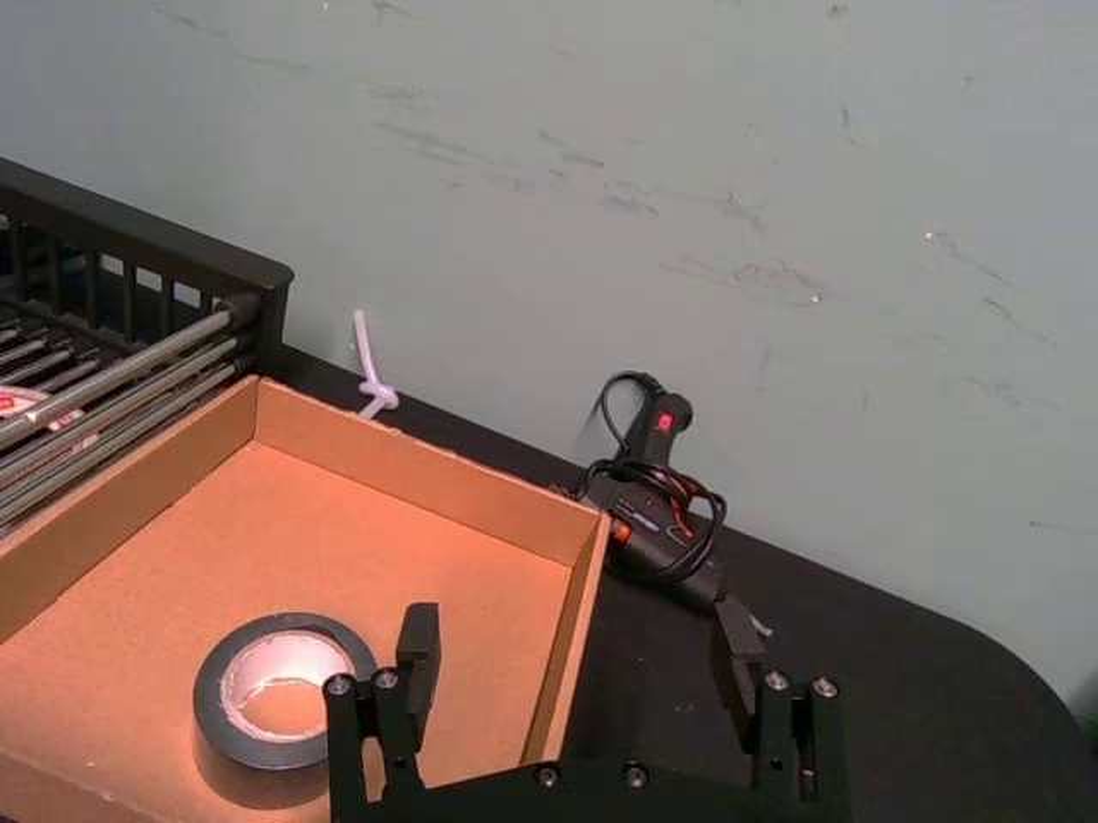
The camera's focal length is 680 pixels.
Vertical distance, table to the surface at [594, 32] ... 24 cm
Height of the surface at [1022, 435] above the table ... 12 cm
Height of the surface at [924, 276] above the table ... 18 cm
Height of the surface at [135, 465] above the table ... 4 cm
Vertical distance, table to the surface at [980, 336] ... 16 cm
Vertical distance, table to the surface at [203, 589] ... 0 cm
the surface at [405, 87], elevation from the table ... 18 cm
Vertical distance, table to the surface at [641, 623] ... 0 cm
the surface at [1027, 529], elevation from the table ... 7 cm
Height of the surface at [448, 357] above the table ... 3 cm
